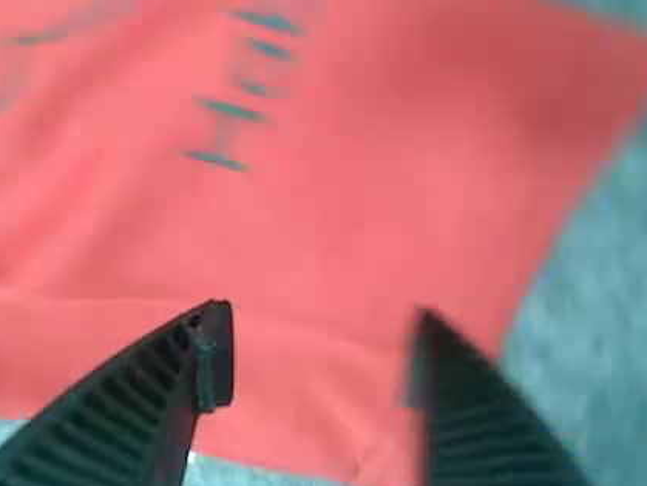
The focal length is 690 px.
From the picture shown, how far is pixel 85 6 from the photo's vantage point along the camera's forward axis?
162mm

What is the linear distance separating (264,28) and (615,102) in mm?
89

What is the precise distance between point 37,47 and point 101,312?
0.076 metres

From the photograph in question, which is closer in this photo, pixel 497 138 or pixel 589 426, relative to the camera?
pixel 497 138

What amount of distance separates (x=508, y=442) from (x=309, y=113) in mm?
103

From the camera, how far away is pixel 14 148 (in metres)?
0.176

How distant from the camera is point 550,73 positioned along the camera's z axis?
17.4 centimetres

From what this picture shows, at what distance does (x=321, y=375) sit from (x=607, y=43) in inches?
4.67

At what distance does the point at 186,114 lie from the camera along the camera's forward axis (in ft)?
0.572

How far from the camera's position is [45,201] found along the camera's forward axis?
18.3 centimetres

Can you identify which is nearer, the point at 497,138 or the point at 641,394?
the point at 497,138

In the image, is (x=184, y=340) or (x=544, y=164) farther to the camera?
(x=544, y=164)

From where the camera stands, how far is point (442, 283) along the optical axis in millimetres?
198

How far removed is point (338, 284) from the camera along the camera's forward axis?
197mm

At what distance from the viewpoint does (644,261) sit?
0.647 ft

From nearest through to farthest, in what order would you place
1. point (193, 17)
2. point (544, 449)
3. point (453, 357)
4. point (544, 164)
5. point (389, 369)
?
point (544, 449)
point (453, 357)
point (193, 17)
point (544, 164)
point (389, 369)

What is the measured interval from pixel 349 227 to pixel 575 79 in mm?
68

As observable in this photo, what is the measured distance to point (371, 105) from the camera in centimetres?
17.6

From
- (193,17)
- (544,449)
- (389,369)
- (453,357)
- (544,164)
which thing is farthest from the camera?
(389,369)

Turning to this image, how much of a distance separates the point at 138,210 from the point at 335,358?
7.2 cm

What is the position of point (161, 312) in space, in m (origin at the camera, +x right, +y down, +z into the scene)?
(-0.047, 0.020, 0.199)

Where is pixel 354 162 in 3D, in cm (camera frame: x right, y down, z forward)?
(0.8, -2.1, 18.2)

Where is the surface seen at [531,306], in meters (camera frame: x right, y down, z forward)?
(0.059, 0.018, 0.203)
